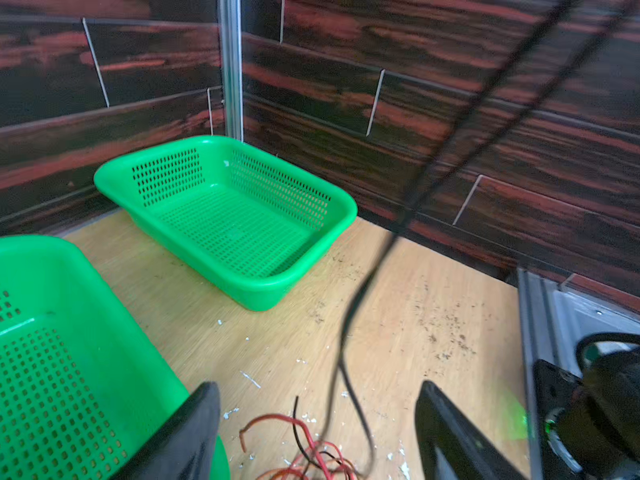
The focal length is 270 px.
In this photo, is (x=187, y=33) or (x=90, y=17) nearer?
(x=90, y=17)

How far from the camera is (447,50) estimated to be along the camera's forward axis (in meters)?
0.432

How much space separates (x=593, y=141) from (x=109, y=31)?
2.417ft

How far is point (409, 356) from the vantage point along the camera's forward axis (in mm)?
368

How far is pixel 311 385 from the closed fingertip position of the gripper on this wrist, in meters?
0.248

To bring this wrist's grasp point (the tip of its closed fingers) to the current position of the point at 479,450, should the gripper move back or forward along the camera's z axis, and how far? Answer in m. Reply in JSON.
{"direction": "back", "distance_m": 0.029}

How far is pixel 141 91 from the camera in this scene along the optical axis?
47.2 centimetres

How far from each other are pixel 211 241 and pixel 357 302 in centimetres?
26.2

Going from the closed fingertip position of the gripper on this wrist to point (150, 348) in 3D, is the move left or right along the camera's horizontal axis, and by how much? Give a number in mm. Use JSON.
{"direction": "left", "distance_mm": 139}

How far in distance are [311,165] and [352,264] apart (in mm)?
276

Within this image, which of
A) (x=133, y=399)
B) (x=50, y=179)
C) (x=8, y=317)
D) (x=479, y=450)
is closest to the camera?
(x=479, y=450)

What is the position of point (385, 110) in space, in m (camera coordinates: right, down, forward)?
(0.124, -0.229, 0.515)

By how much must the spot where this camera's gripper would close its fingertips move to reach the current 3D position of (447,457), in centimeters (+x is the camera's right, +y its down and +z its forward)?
(3.7, 0.4, -2.1)

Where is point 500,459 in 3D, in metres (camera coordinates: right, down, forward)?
(0.042, 0.048, 0.064)

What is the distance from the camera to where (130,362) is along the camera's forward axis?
21.5 cm

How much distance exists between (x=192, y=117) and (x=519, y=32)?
594 mm

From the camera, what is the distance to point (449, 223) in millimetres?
566

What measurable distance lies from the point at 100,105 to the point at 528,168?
0.707 metres

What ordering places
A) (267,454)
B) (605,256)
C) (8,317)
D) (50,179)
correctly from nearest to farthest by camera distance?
(267,454) → (8,317) → (50,179) → (605,256)

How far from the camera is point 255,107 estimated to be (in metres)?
0.642

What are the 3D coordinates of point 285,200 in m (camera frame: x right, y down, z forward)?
(-0.067, -0.071, 0.524)

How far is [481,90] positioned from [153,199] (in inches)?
22.93

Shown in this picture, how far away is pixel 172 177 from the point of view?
502 millimetres

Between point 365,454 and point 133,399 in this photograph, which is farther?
point 365,454

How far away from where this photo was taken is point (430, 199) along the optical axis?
558 mm

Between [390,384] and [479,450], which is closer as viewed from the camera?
[479,450]

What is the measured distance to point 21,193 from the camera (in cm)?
37.9
